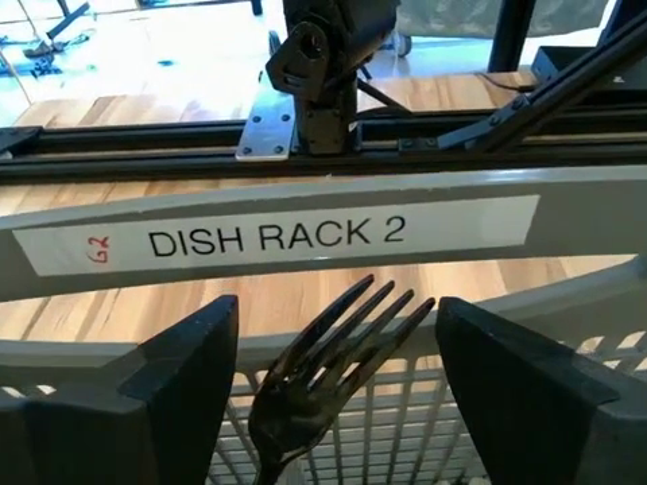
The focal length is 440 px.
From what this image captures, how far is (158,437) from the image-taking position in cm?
6.0

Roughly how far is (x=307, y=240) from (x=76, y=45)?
10.362 ft

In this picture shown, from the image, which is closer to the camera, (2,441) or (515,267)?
(2,441)

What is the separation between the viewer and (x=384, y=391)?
0.149 metres

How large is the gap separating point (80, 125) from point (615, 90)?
1.866 feet

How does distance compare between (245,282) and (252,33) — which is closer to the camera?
(245,282)

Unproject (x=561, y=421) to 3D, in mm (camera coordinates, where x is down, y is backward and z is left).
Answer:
(26, -65, -34)

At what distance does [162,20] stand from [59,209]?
3.205 m

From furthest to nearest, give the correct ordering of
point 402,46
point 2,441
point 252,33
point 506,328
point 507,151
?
point 252,33
point 402,46
point 507,151
point 506,328
point 2,441

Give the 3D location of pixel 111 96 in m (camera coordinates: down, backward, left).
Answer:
(-0.189, -0.544, 0.275)

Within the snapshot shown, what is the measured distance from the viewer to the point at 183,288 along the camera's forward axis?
340mm

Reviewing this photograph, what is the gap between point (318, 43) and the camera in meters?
0.325

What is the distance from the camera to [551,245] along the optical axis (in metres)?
0.098

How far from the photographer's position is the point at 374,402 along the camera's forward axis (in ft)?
0.502

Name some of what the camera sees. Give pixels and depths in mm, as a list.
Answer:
- dark fork [329,353]: 121 mm

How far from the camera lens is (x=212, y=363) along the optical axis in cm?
8.2

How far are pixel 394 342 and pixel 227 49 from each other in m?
2.623

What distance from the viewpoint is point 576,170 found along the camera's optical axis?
0.090 meters
